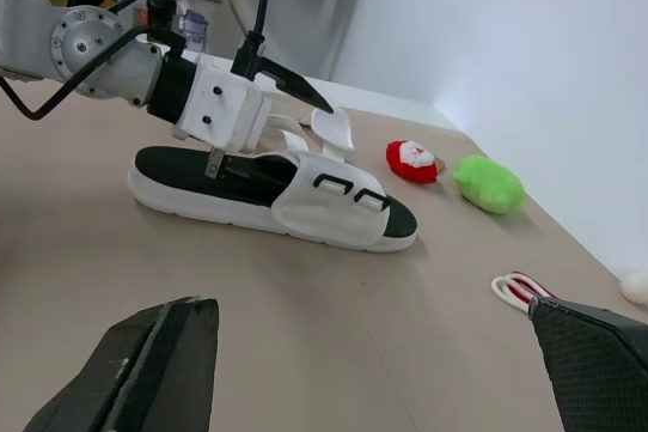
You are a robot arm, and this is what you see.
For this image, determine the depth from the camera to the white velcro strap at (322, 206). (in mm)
398 mm, roughly.

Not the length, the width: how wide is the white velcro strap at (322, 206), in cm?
Probably around 6.9 cm.

